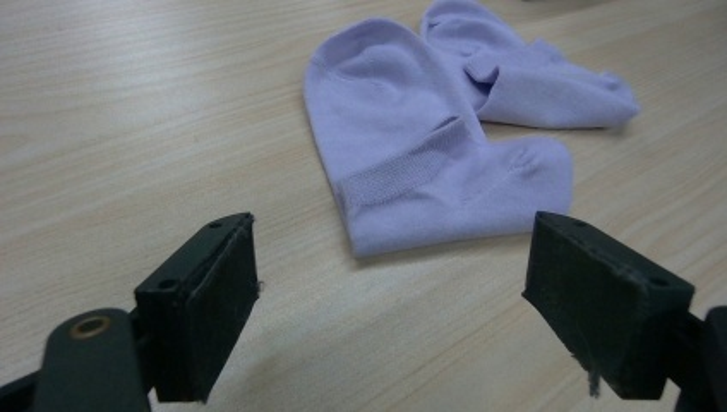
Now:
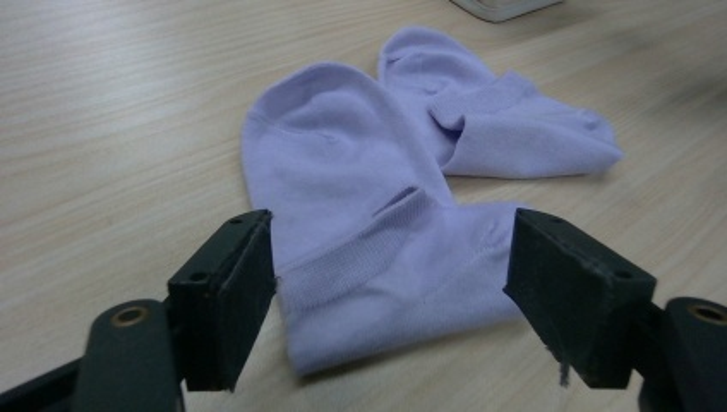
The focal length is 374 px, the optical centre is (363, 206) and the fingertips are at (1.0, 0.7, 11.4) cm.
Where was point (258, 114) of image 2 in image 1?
[318, 60]
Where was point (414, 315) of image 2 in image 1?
[454, 216]
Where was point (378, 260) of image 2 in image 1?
[424, 173]
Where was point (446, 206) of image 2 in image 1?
[480, 143]
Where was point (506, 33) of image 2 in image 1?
[535, 9]
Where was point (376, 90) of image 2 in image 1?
[420, 44]
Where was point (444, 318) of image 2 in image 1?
[480, 220]
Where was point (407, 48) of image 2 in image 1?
[446, 15]
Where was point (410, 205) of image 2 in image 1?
[452, 130]
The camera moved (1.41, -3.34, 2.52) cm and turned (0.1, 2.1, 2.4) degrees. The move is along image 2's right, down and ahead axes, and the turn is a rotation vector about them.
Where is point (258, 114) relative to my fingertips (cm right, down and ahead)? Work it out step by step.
Same point in image 1: (318, 60)
Lens distortion: small
Corrected for the turn = (318, 60) rotated by (-0.1, -2.1, -2.4) degrees = (298, 62)
Parallax in y = 62 − 114 = -52 px
Pixels from centre = 62 − 206 = -144 px
Depth = (focal length × move down − pixels from centre × move ahead) ÷ parallax = (374 × (-3.34) − (-144) × 2.52) ÷ (-52) = (-1249.16 − (-362.88)) ÷ (-52) = -886.28 ÷ (-52) = 17.0 cm
Right of the camera = (x − centre x) × depth ÷ focal length = (258 − 363) × 17.0 ÷ 374 = -4.8 cm
Down from the camera = (y − centre y) × depth ÷ focal length = (114 − 206) × 17.0 ÷ 374 = -4.2 cm
From the fingertips = (right, down, depth) − fingertips = (-4.8, -4.2, 17.0) − (1.0, 0.7, 11.4) = (-5.8, -4.9, 5.6) cm
Between the fingers? no
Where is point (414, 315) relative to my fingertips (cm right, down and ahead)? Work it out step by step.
Same point in image 1: (454, 216)
Lens distortion: small
Corrected for the turn = (454, 216) rotated by (-0.1, -2.1, -2.4) degrees = (440, 213)
Parallax in y = 213 − 315 = -102 px
Pixels from centre = 213 − 206 = 7 px
Depth = (focal length × move down − pixels from centre × move ahead) ÷ parallax = (374 × (-3.34) − 7 × 2.52) ÷ (-102) = (-1249.16 − 17.64) ÷ (-102) = -1266.8 ÷ (-102) = 12.4 cm
Right of the camera = (x − centre x) × depth ÷ focal length = (414 − 363) × 12.4 ÷ 374 = 1.7 cm
Down from the camera = (y − centre y) × depth ÷ focal length = (315 − 206) × 12.4 ÷ 374 = 3.6 cm
From the fingertips = (right, down, depth) − fingertips = (1.7, 3.6, 12.4) − (1.0, 0.7, 11.4) = (0.7, 2.9, 1.0) cm
Between the fingers? no
